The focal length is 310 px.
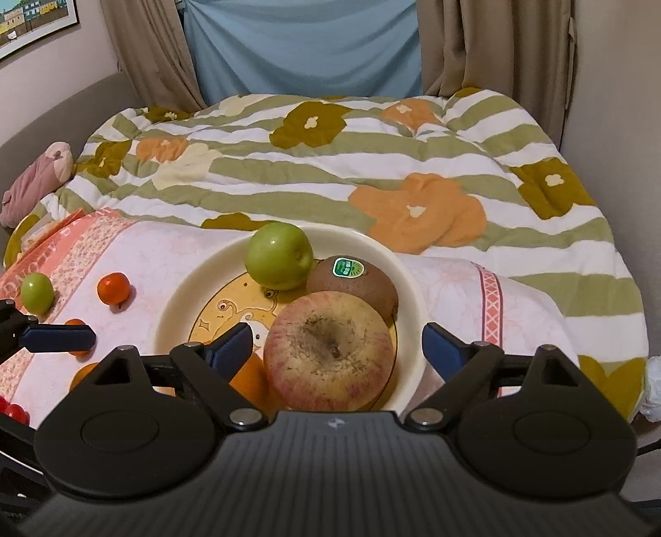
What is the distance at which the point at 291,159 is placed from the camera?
77.8 centimetres

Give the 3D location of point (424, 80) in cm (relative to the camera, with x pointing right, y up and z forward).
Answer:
(35.9, 70.2, 105.2)

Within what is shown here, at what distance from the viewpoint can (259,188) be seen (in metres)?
0.720

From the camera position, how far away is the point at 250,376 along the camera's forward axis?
15.8cm

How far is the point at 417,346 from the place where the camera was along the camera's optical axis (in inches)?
6.99

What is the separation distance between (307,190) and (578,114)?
3.468 ft

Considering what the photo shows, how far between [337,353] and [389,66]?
1381 mm

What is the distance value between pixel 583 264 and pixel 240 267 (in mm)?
516

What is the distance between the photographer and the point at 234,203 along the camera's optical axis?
2.305ft

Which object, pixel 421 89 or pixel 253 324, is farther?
pixel 421 89

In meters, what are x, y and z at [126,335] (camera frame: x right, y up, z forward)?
(-0.199, -0.075, 0.239)

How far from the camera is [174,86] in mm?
1261

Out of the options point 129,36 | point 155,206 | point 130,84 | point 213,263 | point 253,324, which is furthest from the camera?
point 130,84

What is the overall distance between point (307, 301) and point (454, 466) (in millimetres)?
129

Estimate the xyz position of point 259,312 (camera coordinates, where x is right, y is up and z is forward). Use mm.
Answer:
(-61, -45, 241)

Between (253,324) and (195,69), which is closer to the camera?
(253,324)

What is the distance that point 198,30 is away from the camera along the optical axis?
114.9 cm

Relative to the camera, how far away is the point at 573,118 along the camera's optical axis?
836 mm

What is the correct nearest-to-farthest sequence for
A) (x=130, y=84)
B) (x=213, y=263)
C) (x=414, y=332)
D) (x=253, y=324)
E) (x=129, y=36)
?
1. (x=414, y=332)
2. (x=253, y=324)
3. (x=213, y=263)
4. (x=129, y=36)
5. (x=130, y=84)

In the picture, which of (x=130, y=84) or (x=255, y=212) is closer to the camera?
(x=255, y=212)

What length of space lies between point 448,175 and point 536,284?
32.8 centimetres

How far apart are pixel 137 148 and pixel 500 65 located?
1.361 metres

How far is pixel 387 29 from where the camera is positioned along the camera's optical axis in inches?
41.29
